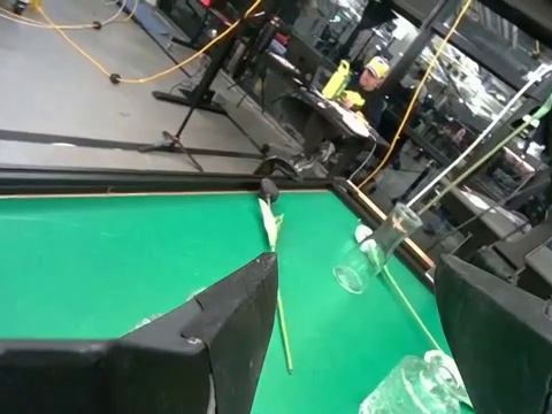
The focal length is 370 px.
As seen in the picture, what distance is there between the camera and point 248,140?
125.11 inches

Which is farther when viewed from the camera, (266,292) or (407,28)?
(407,28)

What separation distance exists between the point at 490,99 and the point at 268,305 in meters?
3.558

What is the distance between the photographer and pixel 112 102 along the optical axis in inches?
93.06

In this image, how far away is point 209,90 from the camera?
126.57 inches

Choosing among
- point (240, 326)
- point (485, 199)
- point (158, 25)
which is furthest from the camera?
point (158, 25)

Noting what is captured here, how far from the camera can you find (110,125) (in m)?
2.166

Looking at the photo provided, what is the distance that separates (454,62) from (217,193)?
128.89 inches

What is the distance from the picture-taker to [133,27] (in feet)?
11.980

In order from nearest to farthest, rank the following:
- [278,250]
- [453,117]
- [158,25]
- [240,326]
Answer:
1. [240,326]
2. [278,250]
3. [453,117]
4. [158,25]

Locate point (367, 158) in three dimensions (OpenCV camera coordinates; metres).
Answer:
(0.587, -0.311, 2.337)

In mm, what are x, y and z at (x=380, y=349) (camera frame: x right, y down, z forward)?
(136, 185, 470)

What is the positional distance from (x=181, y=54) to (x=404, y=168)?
7.963 feet

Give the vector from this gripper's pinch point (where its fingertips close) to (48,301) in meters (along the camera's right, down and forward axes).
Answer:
(-0.185, 0.049, 0.178)

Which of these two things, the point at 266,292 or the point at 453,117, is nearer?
the point at 266,292

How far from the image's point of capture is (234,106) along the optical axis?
11.896 ft

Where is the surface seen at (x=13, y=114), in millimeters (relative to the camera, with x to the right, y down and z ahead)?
(-1157, -410, 1772)

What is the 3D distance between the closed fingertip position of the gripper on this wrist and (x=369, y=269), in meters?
0.451

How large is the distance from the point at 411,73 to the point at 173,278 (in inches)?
134.14

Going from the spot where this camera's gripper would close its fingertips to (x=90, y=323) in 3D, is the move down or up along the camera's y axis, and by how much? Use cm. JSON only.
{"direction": "down", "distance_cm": 6.7}

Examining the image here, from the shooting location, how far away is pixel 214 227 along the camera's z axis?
18.45 inches

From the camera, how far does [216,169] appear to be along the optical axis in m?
2.464

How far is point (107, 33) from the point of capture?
315.5cm

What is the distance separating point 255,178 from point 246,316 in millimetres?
528

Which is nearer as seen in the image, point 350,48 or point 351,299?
point 351,299

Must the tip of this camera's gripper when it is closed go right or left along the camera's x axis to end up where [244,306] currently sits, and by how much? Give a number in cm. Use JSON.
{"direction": "left", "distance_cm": 2.8}

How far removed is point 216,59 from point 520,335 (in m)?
2.865
